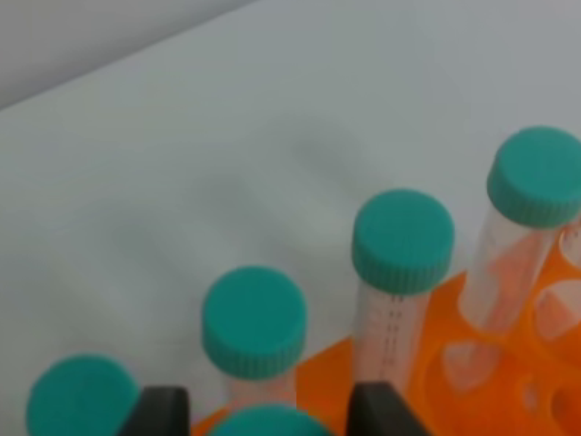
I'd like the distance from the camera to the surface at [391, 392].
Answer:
11.8 centimeters.
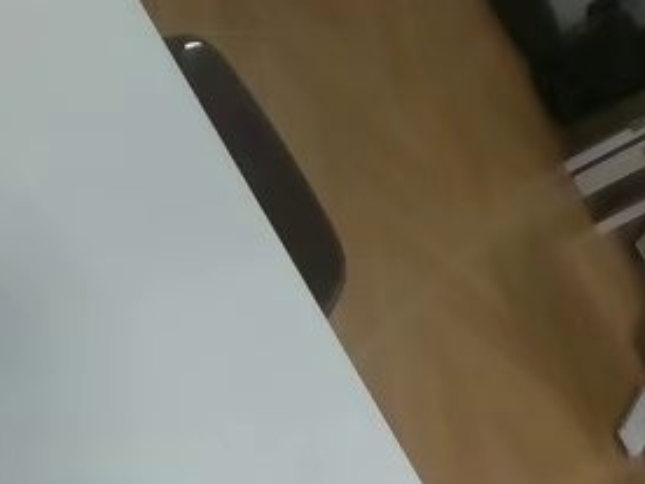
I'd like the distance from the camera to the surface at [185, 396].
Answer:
46.4 centimeters.
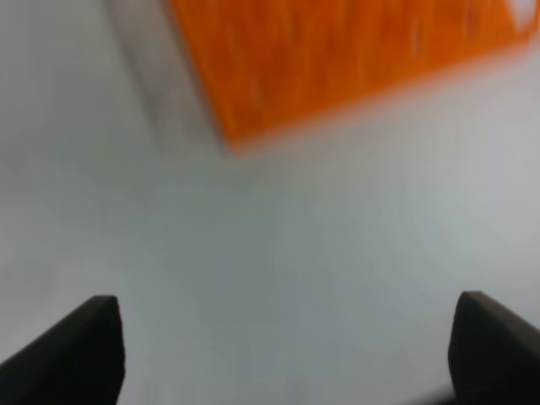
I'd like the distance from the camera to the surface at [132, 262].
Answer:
26.5 centimeters.
